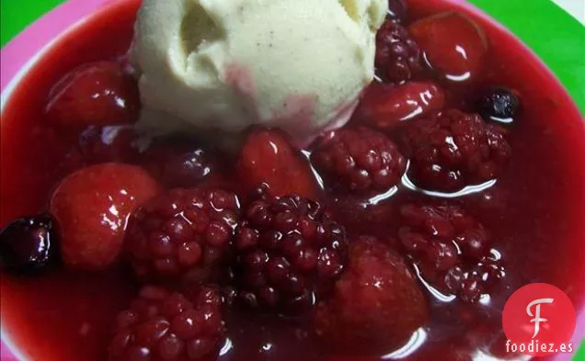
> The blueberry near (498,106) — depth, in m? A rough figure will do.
0.24 m from the camera.
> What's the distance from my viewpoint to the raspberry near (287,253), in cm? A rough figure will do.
Maybe 19 cm.
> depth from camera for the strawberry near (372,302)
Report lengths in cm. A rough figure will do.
That's 19 cm.
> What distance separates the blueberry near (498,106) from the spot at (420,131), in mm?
About 27 mm apart.
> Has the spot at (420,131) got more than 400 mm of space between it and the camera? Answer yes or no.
No.
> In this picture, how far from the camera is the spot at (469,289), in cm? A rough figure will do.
21 cm or so.
